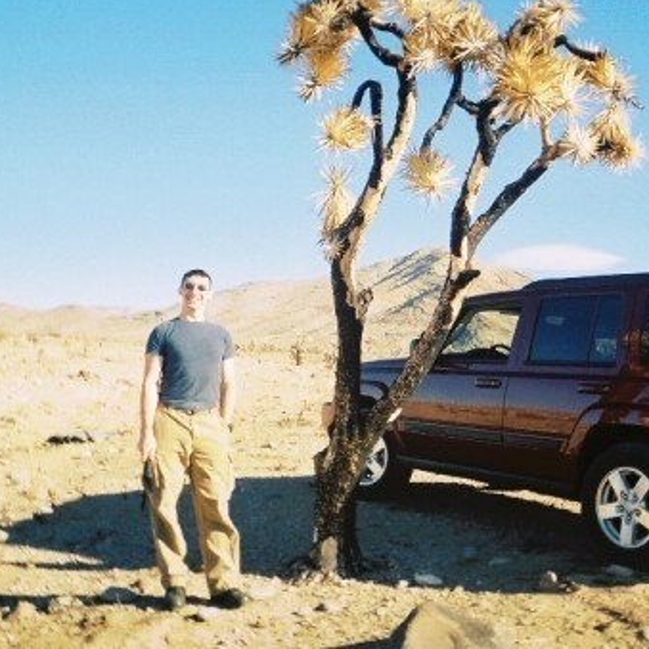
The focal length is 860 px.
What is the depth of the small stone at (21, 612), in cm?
489.6
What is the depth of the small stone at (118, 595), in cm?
514.8
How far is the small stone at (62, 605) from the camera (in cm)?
501.8
